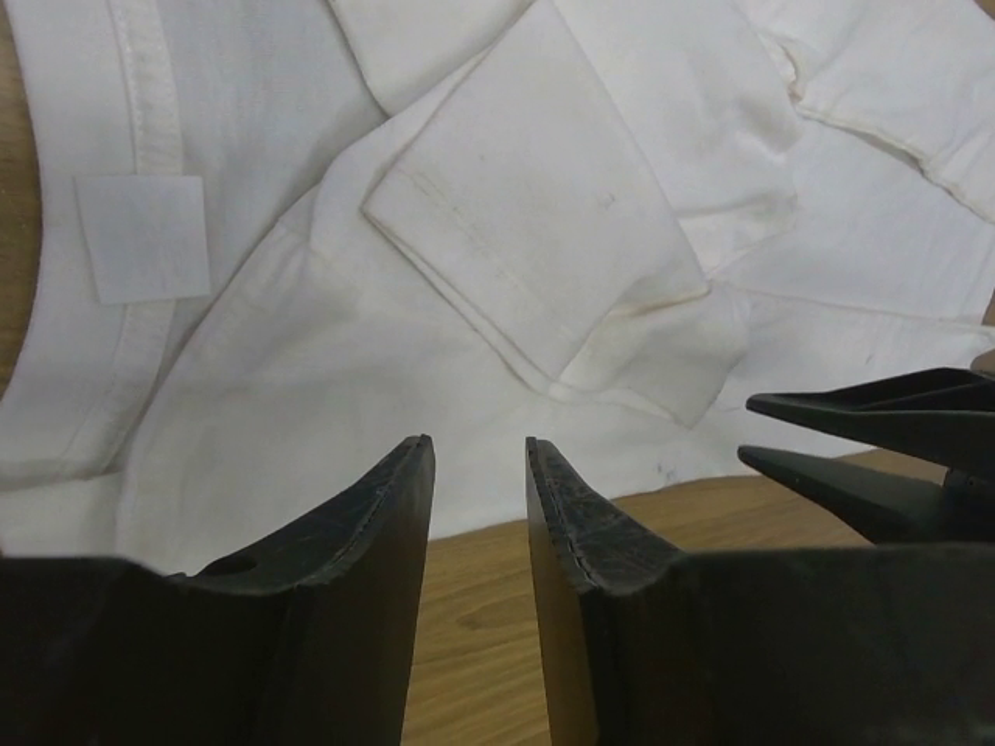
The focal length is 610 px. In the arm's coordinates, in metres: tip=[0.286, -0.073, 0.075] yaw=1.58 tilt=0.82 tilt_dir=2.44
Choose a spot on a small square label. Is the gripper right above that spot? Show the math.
Small square label: pixel (143, 221)
Where the gripper would land: (377, 386)
Error right in the image ≈ -0.059 m
Error up in the image ≈ 0.054 m
Image right, in the arm's axes = (cos(yaw), sin(yaw)) = (cos(1.58), sin(1.58)) = (-0.009, 1.000)
Image up, in the arm's axes = (-sin(yaw), cos(yaw)) = (-1.000, -0.009)
Move = error right · image right + error up · image up = -0.059 · (-0.009, 1.000) + 0.054 · (-1.000, -0.009) = (-0.053, -0.059) m
New position = tip + move = (0.286, -0.073) + (-0.053, -0.059) = (0.233, -0.132) m
Distance to move = √((-0.053)² + (-0.059)²) = 0.079 m
Lined up (within 0.02 m)? 0.079 ≥ 0.02, so no
